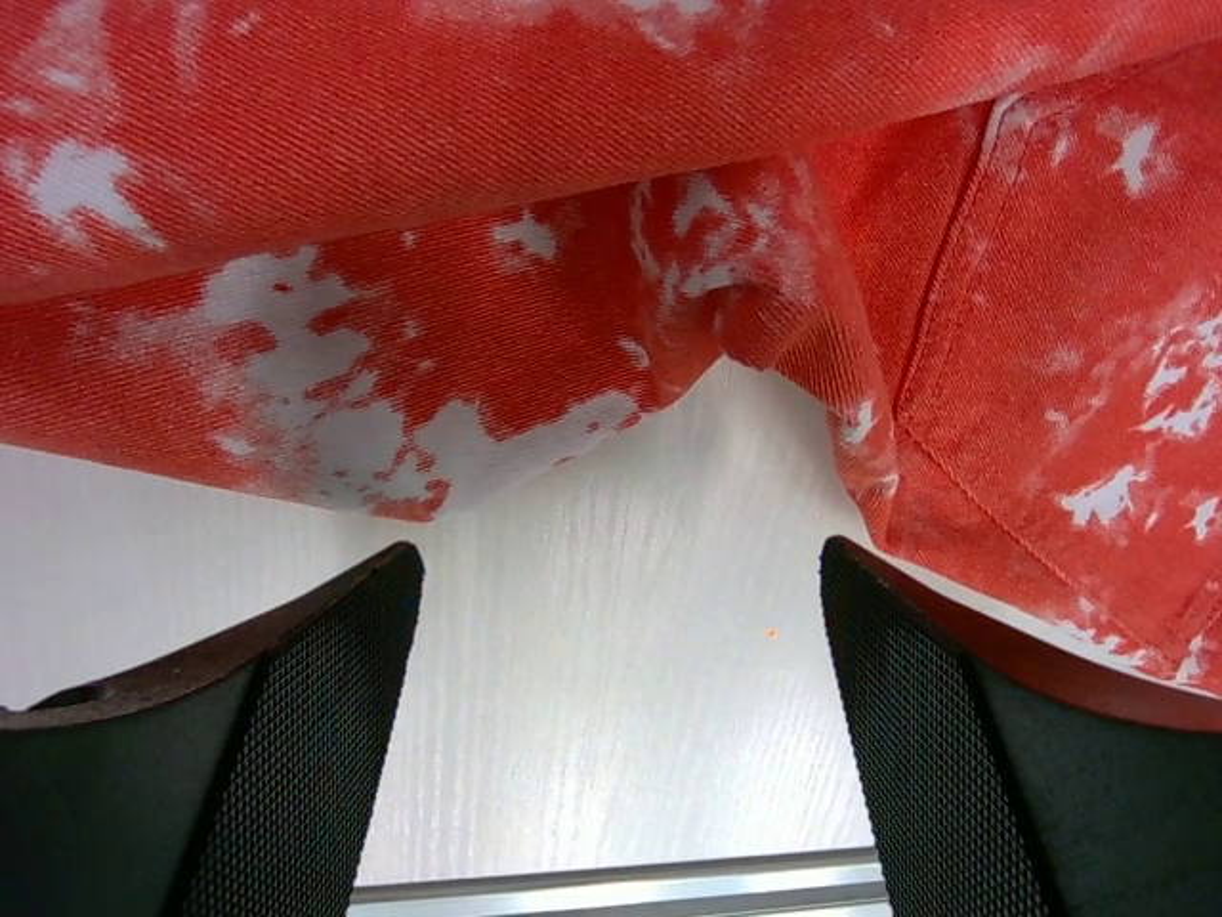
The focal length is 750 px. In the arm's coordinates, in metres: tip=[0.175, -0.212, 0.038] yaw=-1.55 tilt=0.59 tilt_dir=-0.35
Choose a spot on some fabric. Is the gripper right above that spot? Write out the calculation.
Fabric: pixel (371, 256)
Going straight down, the gripper lands at: (583, 496)
Offset right in the picture ≈ -0.042 m
Offset up in the picture ≈ 0.057 m
Picture right, in the arm's axes = (cos(yaw), sin(yaw)) = (cos(-1.55), sin(-1.55)) = (0.021, -1.000)
Picture up, in the arm's axes = (-sin(yaw), cos(yaw)) = (1.000, 0.021)
Move = offset right × picture right + offset up × picture up = -0.042 × (0.021, -1.000) + 0.057 × (1.000, 0.021) = (0.056, 0.043) m
New position = tip + move = (0.175, -0.212) + (0.056, 0.043) = (0.231, -0.169) m
Distance to move = √(0.056² + 0.043²) = 0.071 m
Lined up (within 0.02 m)? 0.071 ≥ 0.02, so no
